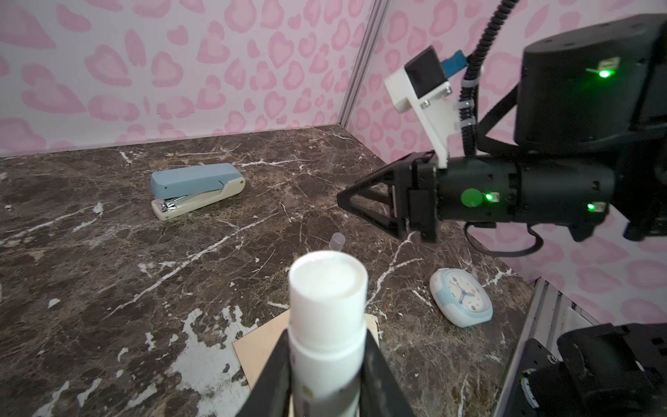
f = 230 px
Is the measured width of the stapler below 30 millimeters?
No.
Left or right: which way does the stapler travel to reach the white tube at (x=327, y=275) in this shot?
right
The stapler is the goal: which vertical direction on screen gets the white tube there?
up
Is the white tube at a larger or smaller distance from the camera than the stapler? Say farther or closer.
closer
